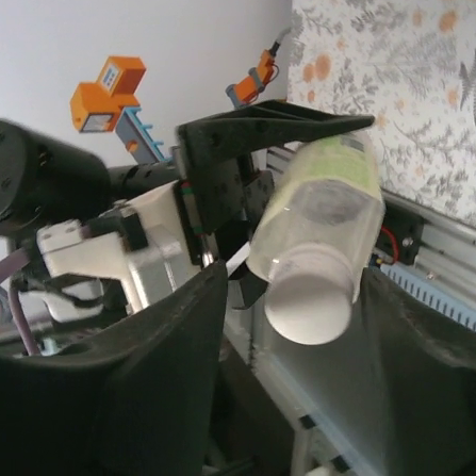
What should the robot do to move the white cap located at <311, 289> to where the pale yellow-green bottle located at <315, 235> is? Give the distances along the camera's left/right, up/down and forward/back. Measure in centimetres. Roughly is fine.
right: 0 cm; up: 2 cm; forward: 3 cm

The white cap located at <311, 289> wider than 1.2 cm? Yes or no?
yes

